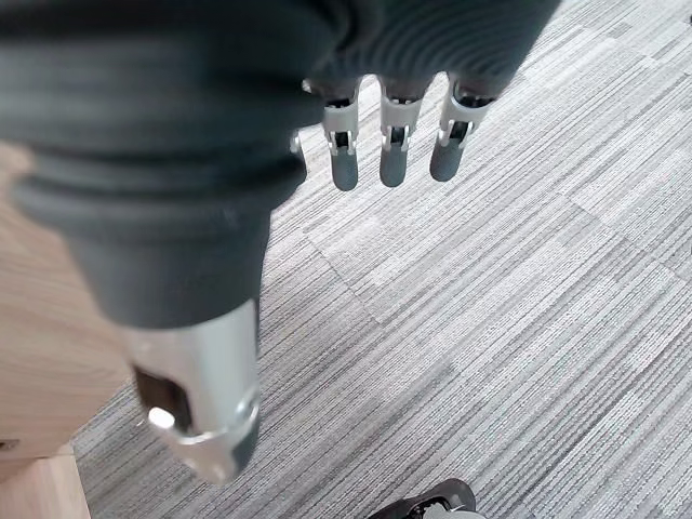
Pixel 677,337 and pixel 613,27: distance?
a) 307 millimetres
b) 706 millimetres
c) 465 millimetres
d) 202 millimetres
b
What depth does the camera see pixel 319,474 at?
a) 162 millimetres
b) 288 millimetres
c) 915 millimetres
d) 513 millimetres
d
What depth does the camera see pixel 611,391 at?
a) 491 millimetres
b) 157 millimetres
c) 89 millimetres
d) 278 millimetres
a
